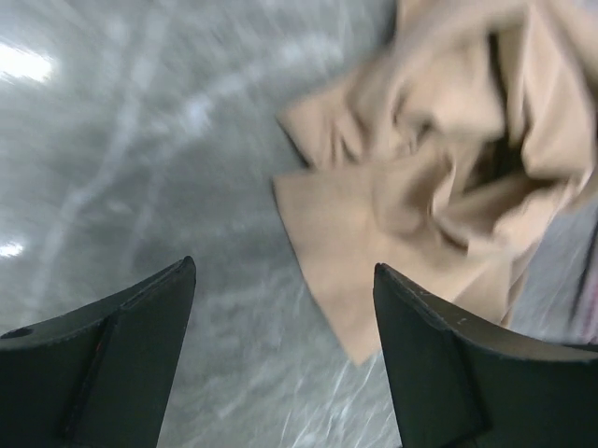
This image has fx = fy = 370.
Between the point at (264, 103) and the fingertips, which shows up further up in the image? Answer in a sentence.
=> In the image, the point at (264, 103) appears further up.
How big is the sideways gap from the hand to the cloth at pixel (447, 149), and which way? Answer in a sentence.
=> Laterally, the cloth at pixel (447, 149) lies away from the gripper tips by 92 mm to the right.
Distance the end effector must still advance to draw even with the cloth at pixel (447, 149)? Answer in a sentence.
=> In the pointing direction, the distance still to close between the jaws and the cloth at pixel (447, 149) is 90 mm.
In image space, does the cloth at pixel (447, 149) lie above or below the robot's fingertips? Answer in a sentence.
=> In the picture, the cloth at pixel (447, 149) is above the robot's fingertips.
